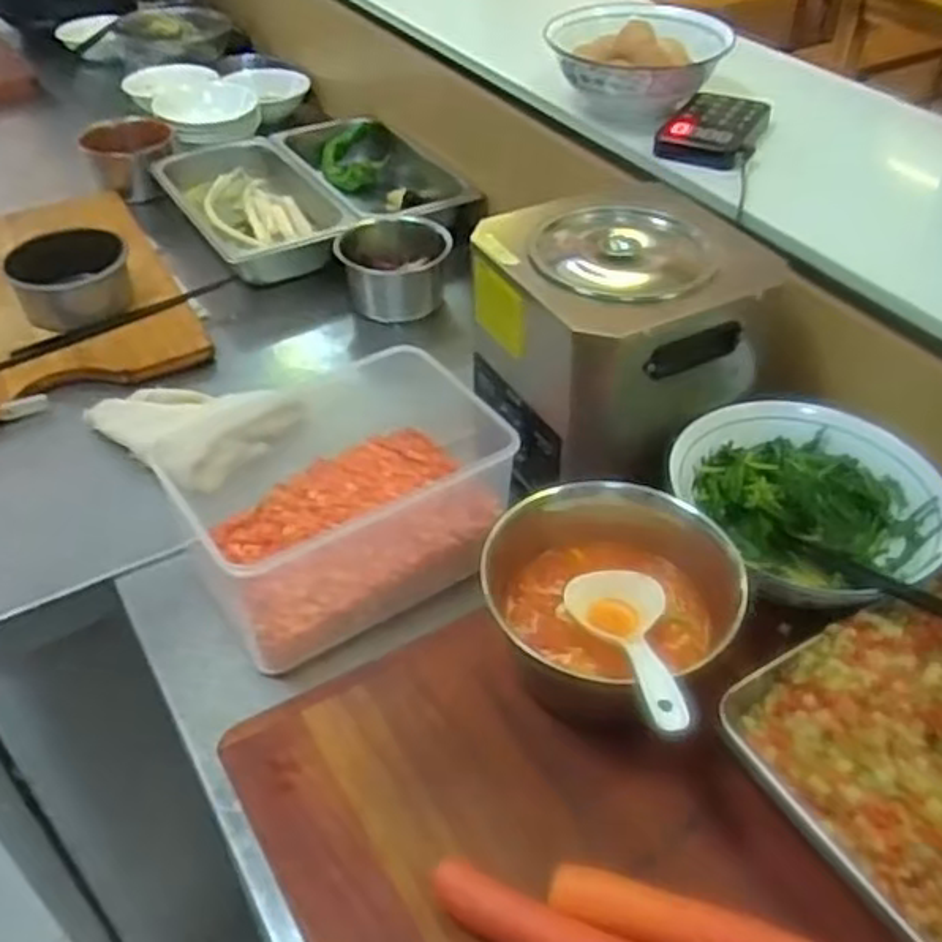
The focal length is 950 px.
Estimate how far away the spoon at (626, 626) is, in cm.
63.2
